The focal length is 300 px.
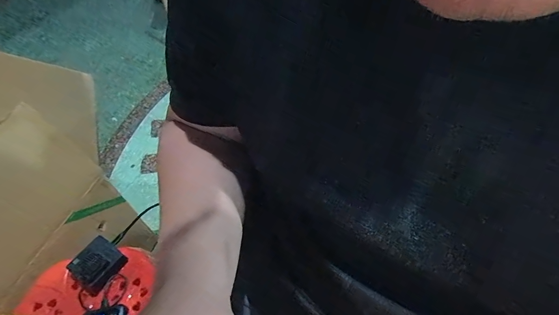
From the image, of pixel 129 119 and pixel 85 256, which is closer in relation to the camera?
pixel 85 256

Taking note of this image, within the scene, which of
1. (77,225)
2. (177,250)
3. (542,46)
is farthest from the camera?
(77,225)

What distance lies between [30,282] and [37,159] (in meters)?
0.262

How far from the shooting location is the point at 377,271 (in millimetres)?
272

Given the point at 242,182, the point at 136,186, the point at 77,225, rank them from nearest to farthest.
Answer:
the point at 242,182, the point at 77,225, the point at 136,186

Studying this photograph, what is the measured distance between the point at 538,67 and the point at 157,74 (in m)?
1.659

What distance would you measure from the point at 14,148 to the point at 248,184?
481mm

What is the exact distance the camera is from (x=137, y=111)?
145.0 centimetres

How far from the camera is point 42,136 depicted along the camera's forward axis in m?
0.593

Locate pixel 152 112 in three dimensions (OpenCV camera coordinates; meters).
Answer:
(-0.606, -0.216, 1.441)

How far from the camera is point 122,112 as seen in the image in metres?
1.456

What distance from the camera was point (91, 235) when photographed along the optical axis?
744 millimetres

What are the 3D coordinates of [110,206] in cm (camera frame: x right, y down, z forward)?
(-44.6, 13.0, 79.8)

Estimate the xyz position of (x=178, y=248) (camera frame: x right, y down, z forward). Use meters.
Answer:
(-0.069, 0.062, 0.205)

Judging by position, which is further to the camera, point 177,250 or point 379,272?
point 379,272

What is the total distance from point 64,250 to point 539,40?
87.6cm

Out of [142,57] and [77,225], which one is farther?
[142,57]

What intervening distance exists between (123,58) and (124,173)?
27.76 inches

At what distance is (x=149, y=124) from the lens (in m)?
1.405

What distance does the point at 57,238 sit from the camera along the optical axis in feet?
2.137

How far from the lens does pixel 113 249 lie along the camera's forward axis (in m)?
0.579

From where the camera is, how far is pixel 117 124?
1.414 meters

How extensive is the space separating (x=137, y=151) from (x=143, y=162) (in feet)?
0.197
